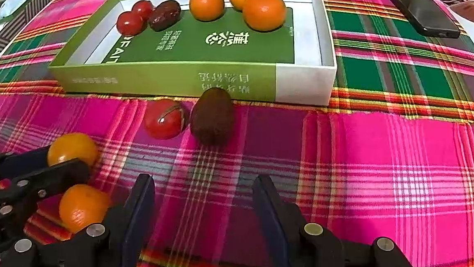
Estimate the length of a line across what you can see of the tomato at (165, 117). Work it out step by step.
True size ~ 2.7 cm
Endpoints: (163, 140), (168, 100)
Size in pixels = sqrt((168 - 163)**2 + (140 - 100)**2) = 40 px
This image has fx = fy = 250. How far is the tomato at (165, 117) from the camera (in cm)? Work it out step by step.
Distance = focal length * true size / size in pixels = 250 * 2.7 / 40 = 16.9 cm
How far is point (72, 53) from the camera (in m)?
0.240
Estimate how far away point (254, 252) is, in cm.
11.9
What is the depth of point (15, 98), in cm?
26.7
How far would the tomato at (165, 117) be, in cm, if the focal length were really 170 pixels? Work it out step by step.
Distance = focal length * true size / size in pixels = 170 * 2.7 / 40 = 11.5 cm
